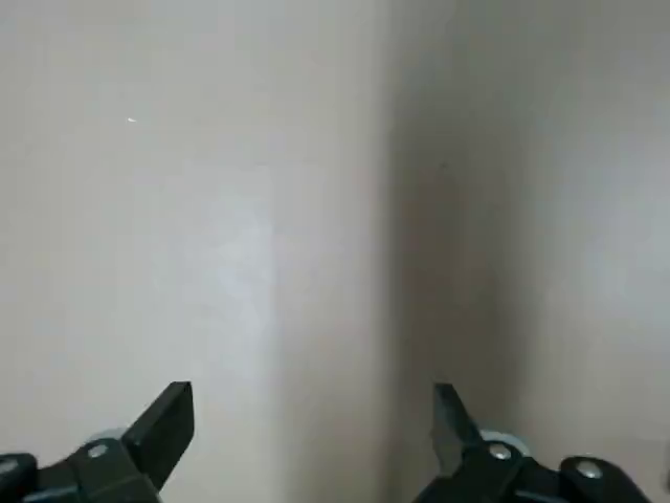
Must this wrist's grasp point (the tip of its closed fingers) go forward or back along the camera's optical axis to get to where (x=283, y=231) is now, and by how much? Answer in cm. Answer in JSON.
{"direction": "forward", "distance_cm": 31.0}

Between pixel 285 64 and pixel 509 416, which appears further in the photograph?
pixel 509 416

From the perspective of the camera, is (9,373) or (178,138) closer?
(178,138)

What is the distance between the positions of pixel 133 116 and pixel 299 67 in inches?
7.48

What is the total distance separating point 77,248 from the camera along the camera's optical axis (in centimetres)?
47.5

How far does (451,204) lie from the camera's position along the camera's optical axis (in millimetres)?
452

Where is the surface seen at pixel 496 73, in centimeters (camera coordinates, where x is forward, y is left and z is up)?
(42.1, -16.7, 19.1)

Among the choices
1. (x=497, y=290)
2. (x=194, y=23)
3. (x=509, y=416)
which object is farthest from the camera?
(x=509, y=416)

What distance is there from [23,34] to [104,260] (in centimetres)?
25.1

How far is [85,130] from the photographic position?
0.446 metres

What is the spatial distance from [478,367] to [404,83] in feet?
1.116

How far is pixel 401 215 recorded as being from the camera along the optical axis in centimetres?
45.7

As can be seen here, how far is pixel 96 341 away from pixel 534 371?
21.27 inches

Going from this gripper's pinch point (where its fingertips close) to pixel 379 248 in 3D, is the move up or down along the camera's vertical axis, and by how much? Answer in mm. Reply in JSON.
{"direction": "up", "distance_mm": 60}

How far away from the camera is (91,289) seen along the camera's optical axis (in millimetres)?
485

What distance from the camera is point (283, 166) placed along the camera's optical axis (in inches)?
17.69

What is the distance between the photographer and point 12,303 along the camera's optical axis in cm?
49.2

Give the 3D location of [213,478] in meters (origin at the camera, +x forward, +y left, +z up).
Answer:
(0.537, 0.165, -0.295)

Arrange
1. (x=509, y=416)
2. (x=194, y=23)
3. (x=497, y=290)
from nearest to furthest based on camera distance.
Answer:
(x=194, y=23)
(x=497, y=290)
(x=509, y=416)

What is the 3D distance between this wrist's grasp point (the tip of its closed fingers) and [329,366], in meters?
0.353

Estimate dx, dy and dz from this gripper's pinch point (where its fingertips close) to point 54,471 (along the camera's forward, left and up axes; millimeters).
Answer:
(-58, 60, -1)

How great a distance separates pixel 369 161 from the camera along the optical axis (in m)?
0.445

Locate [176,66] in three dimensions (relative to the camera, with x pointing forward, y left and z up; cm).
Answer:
(42.9, 17.1, 20.3)

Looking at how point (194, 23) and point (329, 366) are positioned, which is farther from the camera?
point (329, 366)

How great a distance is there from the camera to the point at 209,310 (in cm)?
48.8

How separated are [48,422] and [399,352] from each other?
18.29 inches

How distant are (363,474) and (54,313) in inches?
17.29
